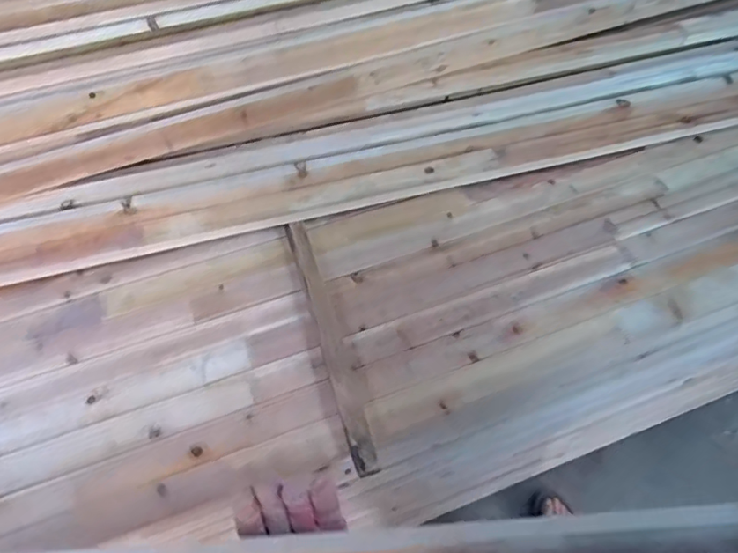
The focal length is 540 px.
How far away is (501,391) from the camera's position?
591 mm

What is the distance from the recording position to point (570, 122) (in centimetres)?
70.8

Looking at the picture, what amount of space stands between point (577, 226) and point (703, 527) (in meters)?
0.362

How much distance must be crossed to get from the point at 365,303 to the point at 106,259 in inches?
12.89

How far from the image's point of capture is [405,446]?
2.019 feet

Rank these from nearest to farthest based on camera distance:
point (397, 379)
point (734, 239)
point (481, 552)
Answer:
point (481, 552)
point (397, 379)
point (734, 239)

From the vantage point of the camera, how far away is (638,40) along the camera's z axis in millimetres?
712

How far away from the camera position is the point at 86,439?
0.568m

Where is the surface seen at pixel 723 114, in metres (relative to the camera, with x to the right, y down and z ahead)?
(0.450, -0.205, 0.685)

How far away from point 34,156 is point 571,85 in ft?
2.277

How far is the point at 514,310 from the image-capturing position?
0.624 m

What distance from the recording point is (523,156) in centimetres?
72.3

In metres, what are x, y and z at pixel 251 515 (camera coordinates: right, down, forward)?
(-0.098, 0.199, 0.451)

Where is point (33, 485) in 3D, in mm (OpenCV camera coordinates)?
(-338, 211, 546)

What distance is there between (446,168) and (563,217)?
163mm

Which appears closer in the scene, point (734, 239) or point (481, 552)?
point (481, 552)

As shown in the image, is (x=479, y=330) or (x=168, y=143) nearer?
(x=479, y=330)

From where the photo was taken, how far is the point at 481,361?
597 mm

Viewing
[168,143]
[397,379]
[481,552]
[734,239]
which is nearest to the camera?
[481,552]

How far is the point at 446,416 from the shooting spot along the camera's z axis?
0.576 meters

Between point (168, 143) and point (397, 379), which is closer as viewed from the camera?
point (397, 379)

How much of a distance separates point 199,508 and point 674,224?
0.623 metres

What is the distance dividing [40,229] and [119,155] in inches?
5.20
